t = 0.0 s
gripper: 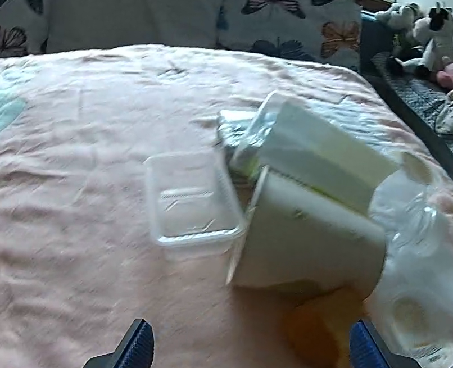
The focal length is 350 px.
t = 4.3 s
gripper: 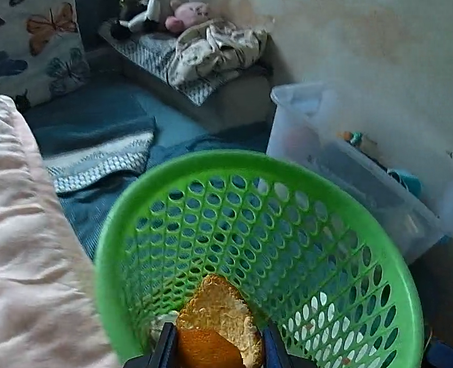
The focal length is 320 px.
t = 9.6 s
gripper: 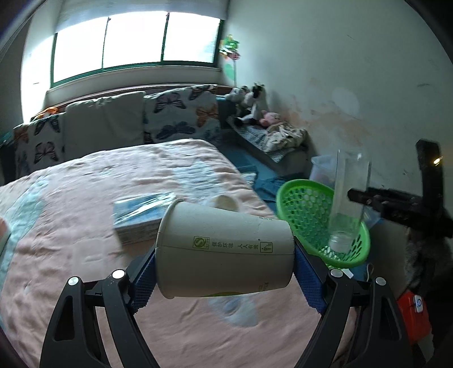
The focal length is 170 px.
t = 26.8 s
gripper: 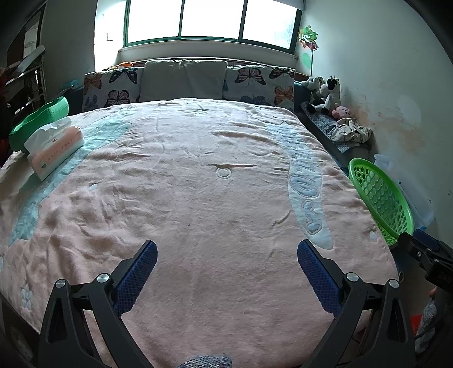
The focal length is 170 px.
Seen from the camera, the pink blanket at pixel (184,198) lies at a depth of 238 mm.
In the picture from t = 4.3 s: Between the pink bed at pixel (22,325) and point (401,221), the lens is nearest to the pink bed at pixel (22,325).
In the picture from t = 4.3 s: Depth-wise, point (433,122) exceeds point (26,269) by 484 mm.
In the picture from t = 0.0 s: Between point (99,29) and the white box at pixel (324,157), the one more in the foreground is the white box at pixel (324,157).
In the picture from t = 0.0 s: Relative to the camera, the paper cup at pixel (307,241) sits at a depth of 179 mm.
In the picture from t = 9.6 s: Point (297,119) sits 1082 mm from the camera.
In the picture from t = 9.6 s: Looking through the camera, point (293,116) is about 1104 mm away.
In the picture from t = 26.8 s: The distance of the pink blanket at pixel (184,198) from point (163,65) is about 1158 mm.
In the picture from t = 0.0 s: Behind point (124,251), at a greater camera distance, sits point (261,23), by 880 mm.
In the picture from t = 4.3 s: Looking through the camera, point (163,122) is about 922 mm away.
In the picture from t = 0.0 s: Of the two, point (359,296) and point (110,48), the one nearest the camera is point (359,296).
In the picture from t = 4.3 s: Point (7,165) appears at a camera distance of 252 mm.
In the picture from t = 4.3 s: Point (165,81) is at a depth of 965 mm.
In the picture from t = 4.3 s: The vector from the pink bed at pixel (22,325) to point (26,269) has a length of 42 mm.
